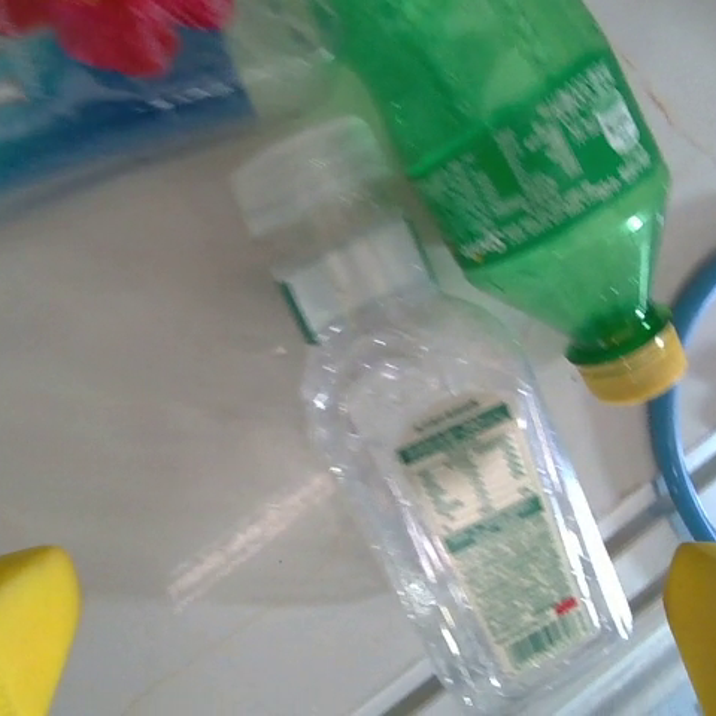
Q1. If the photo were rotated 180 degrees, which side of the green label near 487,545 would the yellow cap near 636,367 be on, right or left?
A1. left

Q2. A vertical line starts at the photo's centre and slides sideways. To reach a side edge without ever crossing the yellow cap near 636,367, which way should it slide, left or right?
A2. left

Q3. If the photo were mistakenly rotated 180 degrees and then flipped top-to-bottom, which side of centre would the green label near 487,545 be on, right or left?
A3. left

